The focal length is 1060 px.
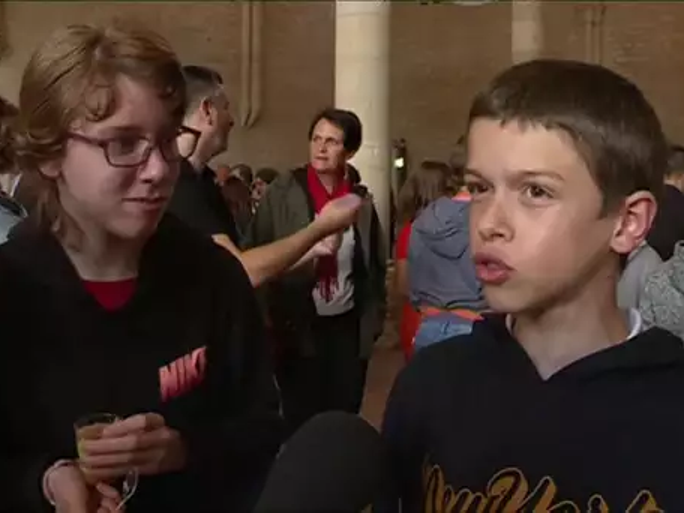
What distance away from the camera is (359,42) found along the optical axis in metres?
8.40

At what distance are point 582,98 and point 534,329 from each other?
27cm

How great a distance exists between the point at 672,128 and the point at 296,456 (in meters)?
15.6

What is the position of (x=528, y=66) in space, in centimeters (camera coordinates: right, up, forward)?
(21, 21, 119)

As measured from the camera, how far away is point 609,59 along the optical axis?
15.5 m

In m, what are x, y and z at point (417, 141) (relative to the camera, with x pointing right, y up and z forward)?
(1.14, 1.73, 15.92)

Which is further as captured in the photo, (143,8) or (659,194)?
(143,8)

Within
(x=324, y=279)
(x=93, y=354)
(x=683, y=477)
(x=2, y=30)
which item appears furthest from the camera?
(x=2, y=30)

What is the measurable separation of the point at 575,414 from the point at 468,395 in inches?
4.9

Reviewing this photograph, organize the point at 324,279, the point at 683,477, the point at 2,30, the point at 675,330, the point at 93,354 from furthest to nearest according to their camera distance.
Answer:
1. the point at 2,30
2. the point at 324,279
3. the point at 675,330
4. the point at 93,354
5. the point at 683,477

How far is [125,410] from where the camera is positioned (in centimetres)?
152

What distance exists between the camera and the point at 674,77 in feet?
50.0

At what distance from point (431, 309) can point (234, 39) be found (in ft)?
39.1

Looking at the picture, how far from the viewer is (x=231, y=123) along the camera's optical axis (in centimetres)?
299

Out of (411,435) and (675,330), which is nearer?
(411,435)

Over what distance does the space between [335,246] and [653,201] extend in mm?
2417

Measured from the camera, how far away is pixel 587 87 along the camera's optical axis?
45.7 inches

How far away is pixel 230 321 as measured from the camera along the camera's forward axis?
1.63 m

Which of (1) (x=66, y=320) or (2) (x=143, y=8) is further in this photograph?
(2) (x=143, y=8)

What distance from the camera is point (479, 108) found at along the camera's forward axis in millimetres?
1192

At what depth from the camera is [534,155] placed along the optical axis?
112cm

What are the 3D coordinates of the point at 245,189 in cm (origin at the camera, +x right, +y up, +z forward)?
(-75, 51, 819)

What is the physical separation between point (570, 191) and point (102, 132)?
66cm
